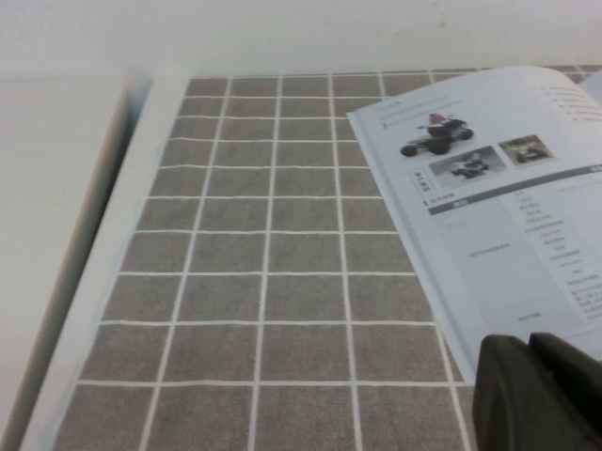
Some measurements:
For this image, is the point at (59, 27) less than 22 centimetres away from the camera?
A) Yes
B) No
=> B
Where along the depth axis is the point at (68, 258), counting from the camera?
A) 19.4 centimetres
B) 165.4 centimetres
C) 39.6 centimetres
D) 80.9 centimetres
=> C
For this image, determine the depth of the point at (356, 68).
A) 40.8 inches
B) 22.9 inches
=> B
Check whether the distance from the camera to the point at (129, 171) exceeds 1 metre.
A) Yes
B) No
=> B
